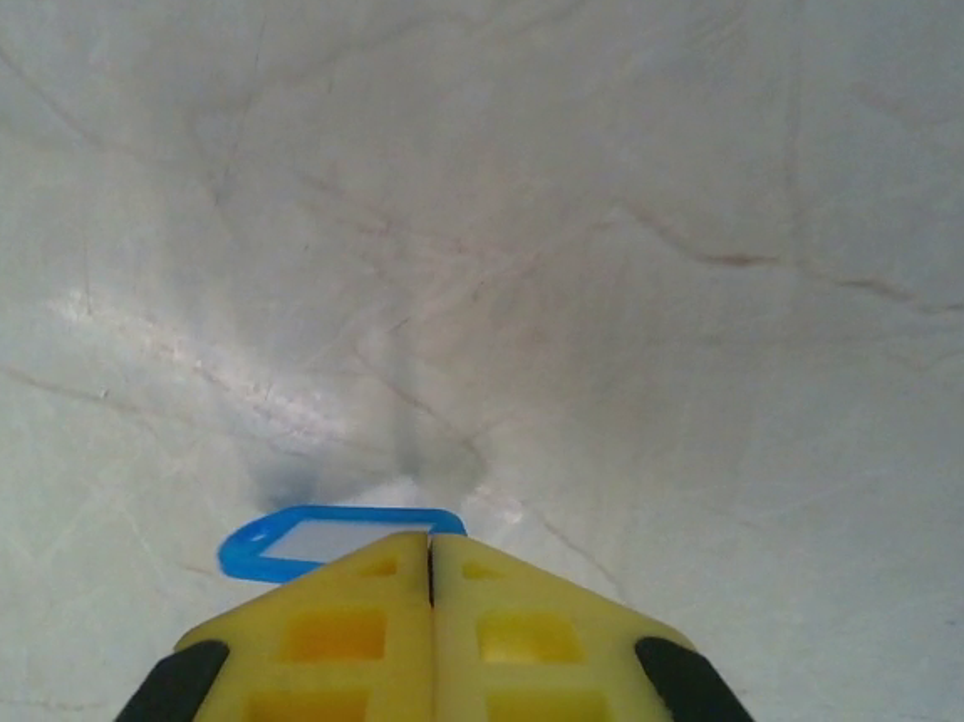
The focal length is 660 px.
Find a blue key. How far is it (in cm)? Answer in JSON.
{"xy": [331, 531], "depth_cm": 12.3}
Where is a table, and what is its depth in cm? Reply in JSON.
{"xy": [596, 170], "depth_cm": 10.9}
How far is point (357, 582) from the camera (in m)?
0.08
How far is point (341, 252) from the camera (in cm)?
11.6
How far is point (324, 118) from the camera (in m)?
0.11
